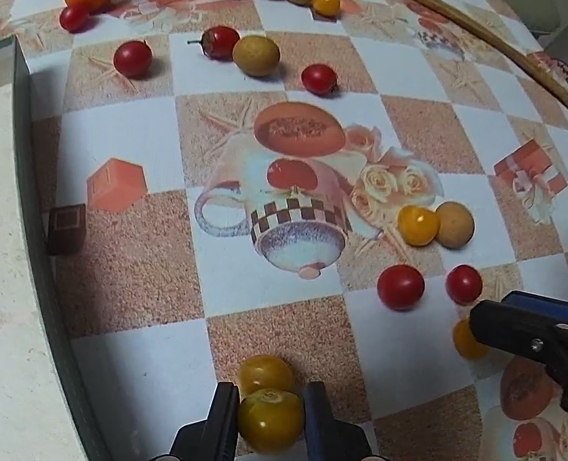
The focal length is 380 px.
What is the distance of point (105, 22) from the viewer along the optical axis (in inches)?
8.68

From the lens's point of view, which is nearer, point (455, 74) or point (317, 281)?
point (317, 281)

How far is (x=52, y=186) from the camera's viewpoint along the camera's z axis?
0.165 m

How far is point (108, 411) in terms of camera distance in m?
0.131

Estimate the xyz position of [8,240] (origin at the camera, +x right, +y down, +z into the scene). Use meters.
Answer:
(-0.129, -0.001, 0.146)

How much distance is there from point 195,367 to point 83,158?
11.9 centimetres

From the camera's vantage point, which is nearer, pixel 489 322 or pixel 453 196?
pixel 489 322

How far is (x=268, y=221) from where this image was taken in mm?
183

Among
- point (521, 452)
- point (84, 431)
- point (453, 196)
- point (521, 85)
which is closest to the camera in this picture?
point (84, 431)

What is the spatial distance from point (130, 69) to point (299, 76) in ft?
0.337

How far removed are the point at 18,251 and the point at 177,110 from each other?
0.111 meters

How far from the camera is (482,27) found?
1.074 feet

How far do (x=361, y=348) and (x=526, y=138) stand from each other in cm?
24.8

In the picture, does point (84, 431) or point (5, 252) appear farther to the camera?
point (5, 252)

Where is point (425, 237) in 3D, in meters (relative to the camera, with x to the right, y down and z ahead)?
(0.072, 0.002, 0.186)

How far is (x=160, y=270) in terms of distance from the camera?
0.529 feet

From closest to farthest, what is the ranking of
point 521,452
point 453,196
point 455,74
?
point 521,452 → point 453,196 → point 455,74

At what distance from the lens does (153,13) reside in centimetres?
23.2

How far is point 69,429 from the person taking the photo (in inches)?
4.77

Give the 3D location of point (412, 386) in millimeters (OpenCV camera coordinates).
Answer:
(64, 74, 166)

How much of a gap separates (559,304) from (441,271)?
0.230 feet

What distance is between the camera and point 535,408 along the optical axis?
175mm

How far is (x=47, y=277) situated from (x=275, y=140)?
133 millimetres
